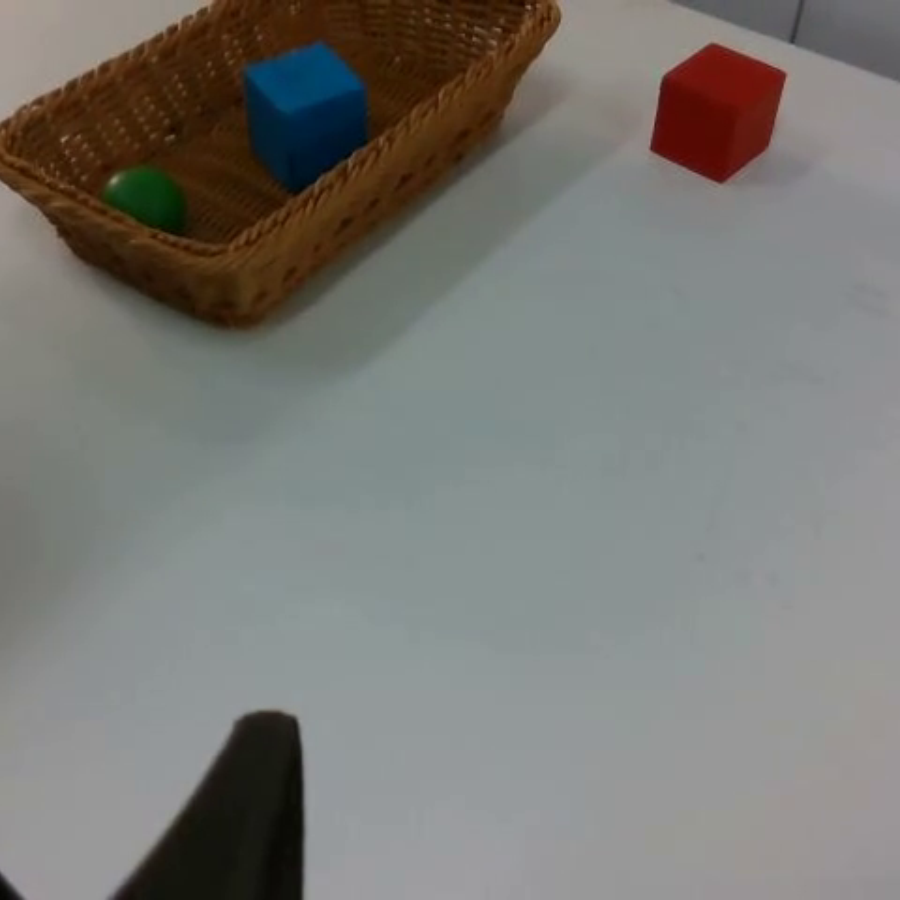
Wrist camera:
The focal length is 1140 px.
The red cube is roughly 7.1 centimetres across.
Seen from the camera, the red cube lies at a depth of 62.4 centimetres.
